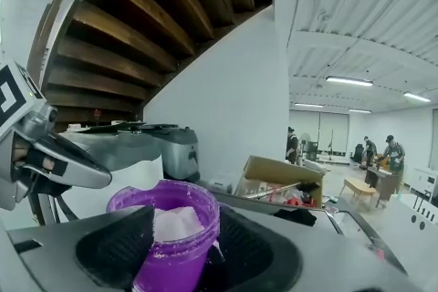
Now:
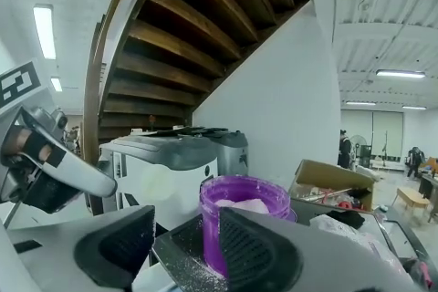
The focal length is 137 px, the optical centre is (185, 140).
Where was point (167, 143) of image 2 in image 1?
[99, 141]
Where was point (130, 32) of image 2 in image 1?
[74, 14]
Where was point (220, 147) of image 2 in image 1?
[166, 144]
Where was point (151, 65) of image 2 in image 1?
[96, 53]
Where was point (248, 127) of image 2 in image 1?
[198, 123]
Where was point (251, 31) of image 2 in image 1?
[207, 27]
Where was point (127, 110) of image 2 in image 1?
[69, 103]
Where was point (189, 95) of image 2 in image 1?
[139, 89]
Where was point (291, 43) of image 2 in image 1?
[246, 43]
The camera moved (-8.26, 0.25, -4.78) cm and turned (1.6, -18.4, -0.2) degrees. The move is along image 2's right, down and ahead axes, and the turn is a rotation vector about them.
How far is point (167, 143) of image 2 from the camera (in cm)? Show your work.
Same point in image 1: (99, 141)
Lens distortion: too large to triangulate
Depth: about 59.1 cm
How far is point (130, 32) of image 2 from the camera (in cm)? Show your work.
Same point in image 1: (74, 14)
Lens distortion: too large to triangulate
Depth: about 77.3 cm
